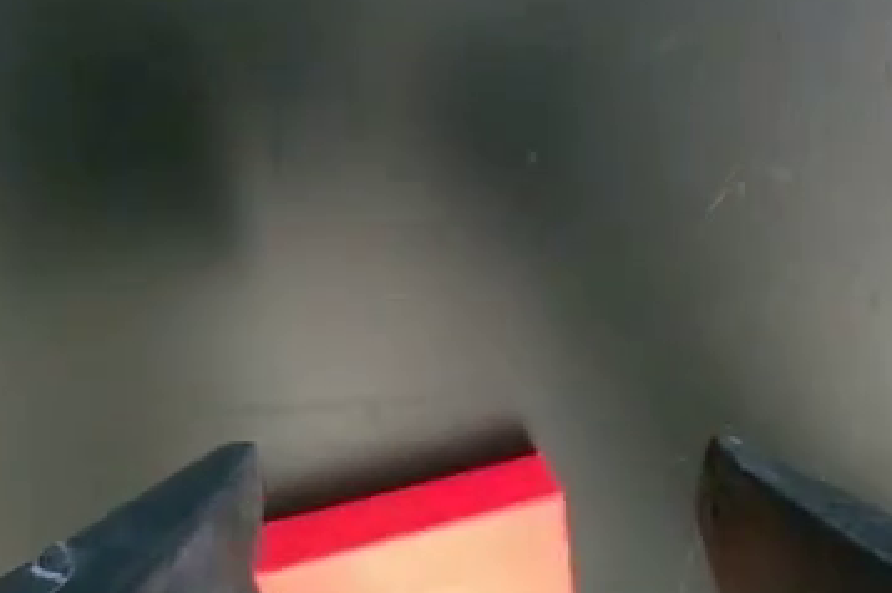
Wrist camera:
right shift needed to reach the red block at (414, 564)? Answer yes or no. No
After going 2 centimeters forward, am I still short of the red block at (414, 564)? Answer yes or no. Yes
